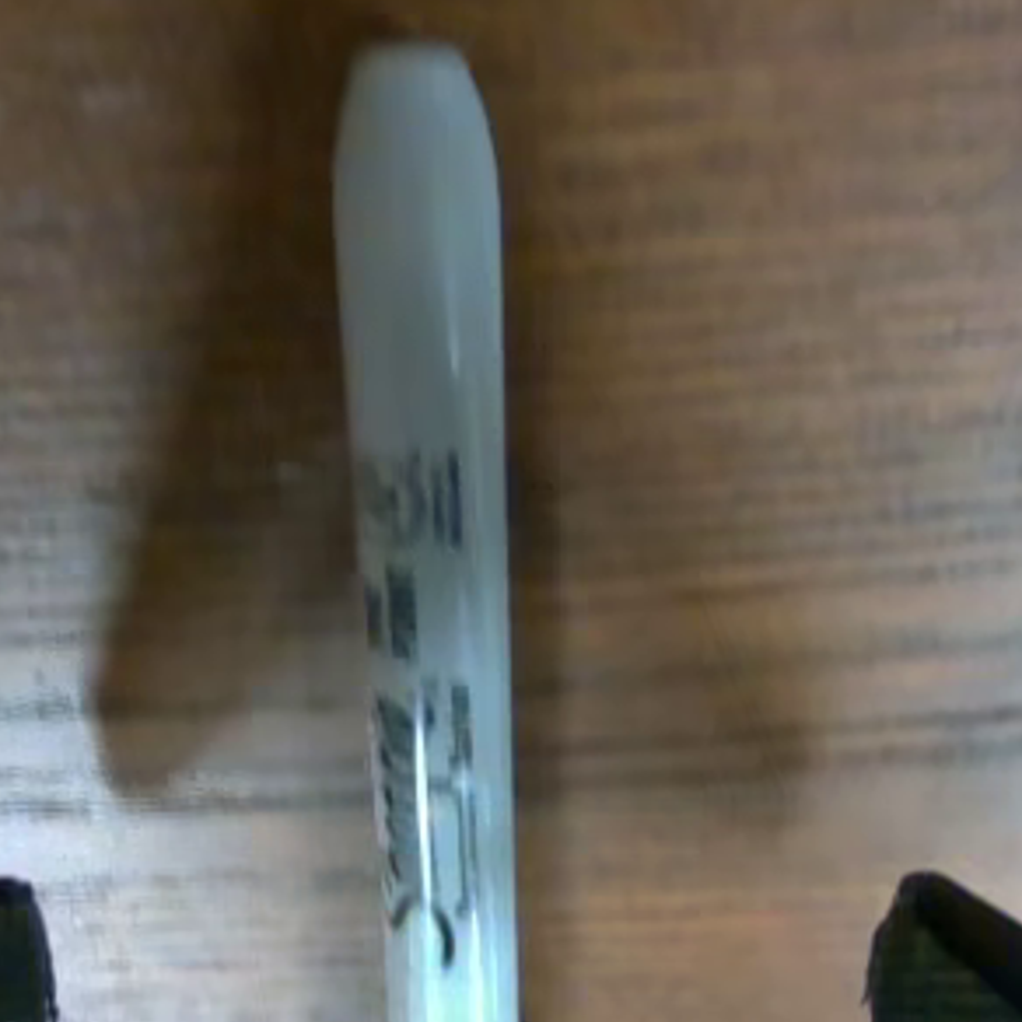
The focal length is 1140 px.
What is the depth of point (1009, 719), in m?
0.10
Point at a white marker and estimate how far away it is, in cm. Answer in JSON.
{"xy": [418, 176], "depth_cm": 7.5}
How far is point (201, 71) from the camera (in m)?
0.08
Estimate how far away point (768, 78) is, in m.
0.08
